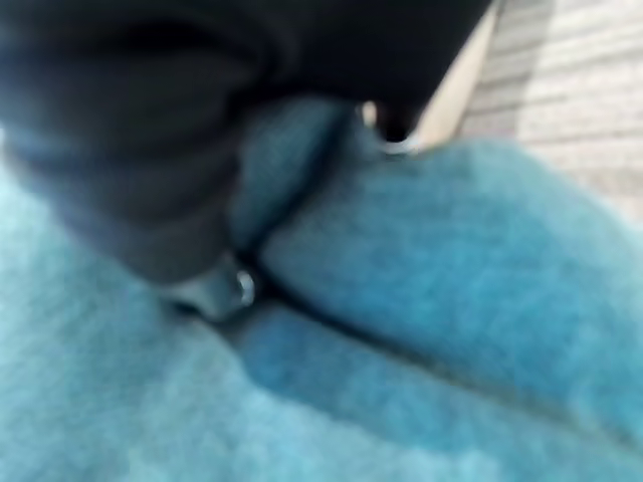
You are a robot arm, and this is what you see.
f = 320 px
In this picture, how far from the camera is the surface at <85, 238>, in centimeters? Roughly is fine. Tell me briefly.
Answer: About 8 cm.
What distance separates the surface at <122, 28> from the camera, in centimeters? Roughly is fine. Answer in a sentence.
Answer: It's about 4 cm away.
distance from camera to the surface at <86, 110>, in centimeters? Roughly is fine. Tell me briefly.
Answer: 5 cm.
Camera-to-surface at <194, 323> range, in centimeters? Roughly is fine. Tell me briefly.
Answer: Approximately 11 cm.
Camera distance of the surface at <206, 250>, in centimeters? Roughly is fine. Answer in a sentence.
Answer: The surface at <206, 250> sits about 9 cm away.
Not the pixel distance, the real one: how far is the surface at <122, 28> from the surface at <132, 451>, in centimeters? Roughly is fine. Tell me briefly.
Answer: 10 cm or so.
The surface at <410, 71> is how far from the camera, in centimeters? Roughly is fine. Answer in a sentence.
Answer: It's about 7 cm away.
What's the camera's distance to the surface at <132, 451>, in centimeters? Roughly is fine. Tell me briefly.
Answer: Close to 9 cm.
